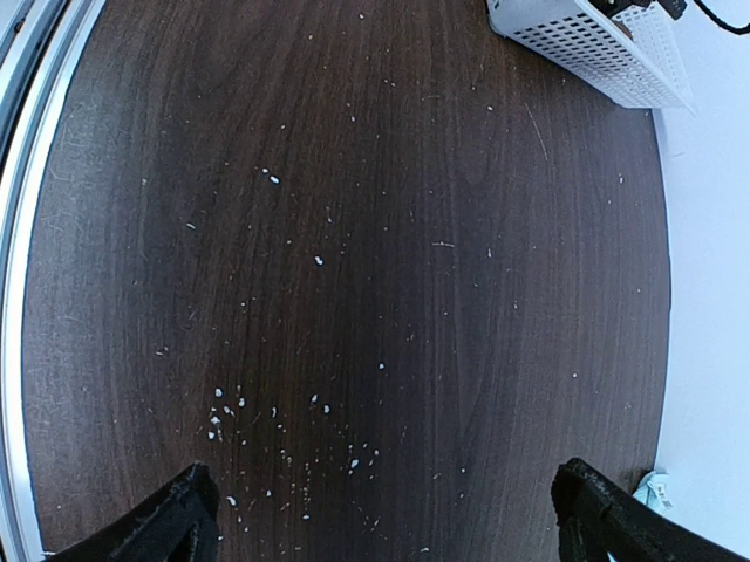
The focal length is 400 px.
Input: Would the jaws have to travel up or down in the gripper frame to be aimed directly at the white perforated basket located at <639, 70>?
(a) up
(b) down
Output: a
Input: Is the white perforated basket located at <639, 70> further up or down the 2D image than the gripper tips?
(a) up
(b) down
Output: a
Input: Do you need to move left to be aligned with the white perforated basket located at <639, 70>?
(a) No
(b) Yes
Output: a
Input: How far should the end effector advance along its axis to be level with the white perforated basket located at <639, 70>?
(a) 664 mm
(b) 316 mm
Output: b
